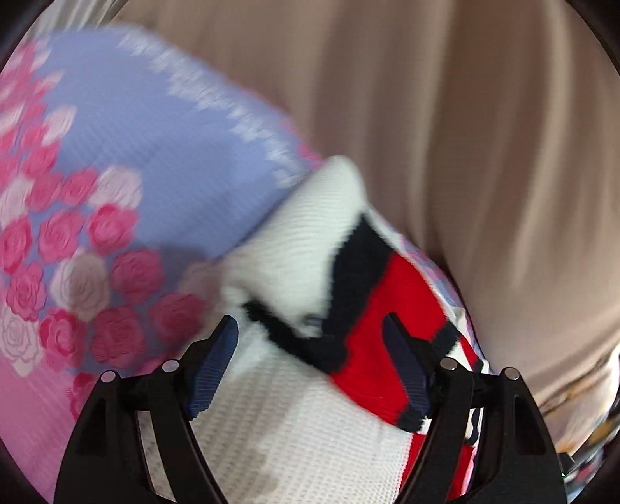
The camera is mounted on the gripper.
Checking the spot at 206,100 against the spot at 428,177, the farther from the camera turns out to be the spot at 428,177.
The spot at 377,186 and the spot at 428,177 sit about 7 centimetres from each other.
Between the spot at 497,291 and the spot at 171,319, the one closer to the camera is the spot at 171,319.
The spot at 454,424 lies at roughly 4 centimetres from the camera.
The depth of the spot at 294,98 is 27 centimetres.
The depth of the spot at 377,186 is 31 centimetres.
